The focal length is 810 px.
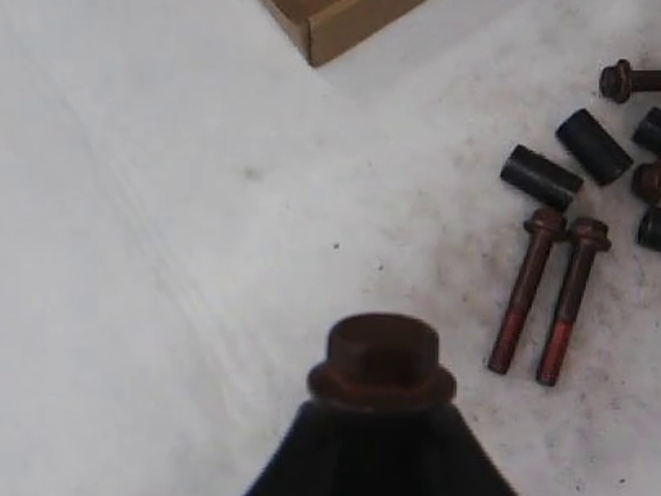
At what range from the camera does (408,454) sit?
0.104 meters

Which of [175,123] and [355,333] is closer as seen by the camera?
[355,333]

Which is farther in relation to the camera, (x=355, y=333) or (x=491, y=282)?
(x=491, y=282)

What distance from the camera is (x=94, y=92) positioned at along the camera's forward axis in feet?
1.285

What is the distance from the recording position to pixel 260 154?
14.93 inches

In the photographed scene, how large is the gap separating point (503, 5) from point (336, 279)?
0.530ft

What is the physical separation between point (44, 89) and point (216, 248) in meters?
0.117

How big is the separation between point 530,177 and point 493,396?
0.320ft

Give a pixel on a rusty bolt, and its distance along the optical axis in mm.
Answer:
(373,362), 107 mm

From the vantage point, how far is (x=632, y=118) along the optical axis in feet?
1.234

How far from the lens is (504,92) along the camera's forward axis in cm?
38.3

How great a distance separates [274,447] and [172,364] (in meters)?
0.057

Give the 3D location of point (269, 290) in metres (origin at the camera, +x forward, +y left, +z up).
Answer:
(0.360, 0.027, -0.019)

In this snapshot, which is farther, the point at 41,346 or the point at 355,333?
the point at 41,346

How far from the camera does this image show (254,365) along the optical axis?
35.1 centimetres

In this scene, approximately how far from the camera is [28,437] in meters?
0.347

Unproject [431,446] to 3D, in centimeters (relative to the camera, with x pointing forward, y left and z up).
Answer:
(9.9, -1.2, -2.4)

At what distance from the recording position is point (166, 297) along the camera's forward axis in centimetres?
36.2
